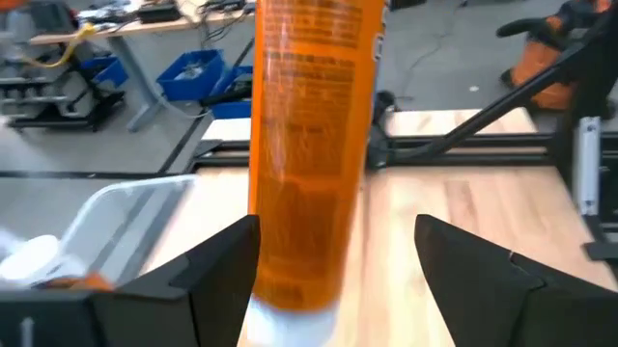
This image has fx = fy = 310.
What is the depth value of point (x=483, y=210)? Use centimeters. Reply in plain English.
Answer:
Close to 53 cm.
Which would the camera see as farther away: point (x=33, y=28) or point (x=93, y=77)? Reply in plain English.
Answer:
It would be point (x=93, y=77).
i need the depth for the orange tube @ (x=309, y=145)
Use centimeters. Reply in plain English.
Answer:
About 11 cm.
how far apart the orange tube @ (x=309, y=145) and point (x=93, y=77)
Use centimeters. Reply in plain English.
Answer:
About 350 cm.
